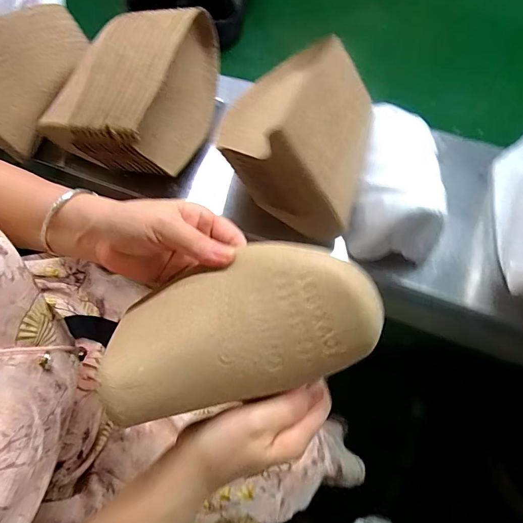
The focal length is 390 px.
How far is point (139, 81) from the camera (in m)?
0.424
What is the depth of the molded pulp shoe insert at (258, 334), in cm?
26.9
